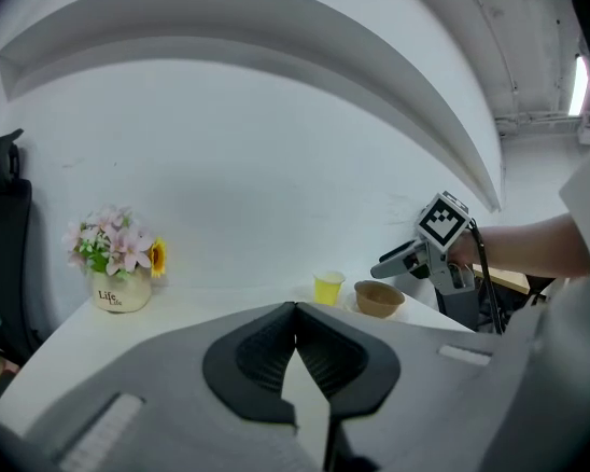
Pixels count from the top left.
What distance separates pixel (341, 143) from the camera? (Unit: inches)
16.3

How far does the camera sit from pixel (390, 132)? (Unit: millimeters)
473

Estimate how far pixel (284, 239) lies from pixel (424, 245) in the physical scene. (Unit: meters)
0.305

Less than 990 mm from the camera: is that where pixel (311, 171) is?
yes

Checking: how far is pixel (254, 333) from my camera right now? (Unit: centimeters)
7.0

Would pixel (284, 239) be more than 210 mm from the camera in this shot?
yes

